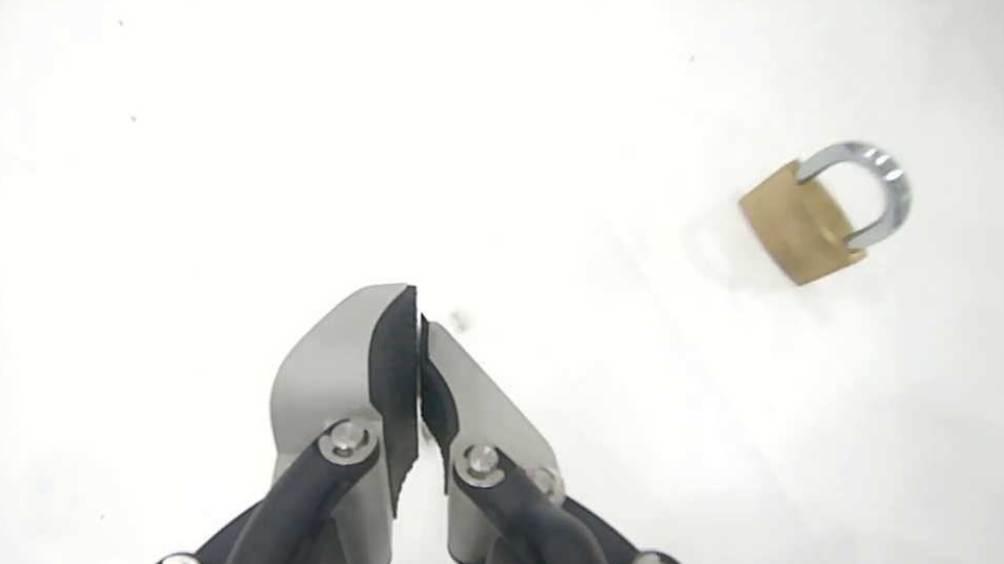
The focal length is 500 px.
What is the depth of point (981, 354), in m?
0.199
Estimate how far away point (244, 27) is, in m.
0.245
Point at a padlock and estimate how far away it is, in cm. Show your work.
Position in the image: (809, 236)
Opposite edges: (804, 161), (864, 257)
Apparent size = √((864 − 804)² + (257 − 161)²) = 113 px
Actual size ≈ 4.1 cm
Distance = focal length × actual size ÷ apparent size = 500 × 4.1 ÷ 113 = 18.1 cm
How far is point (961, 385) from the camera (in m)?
0.198
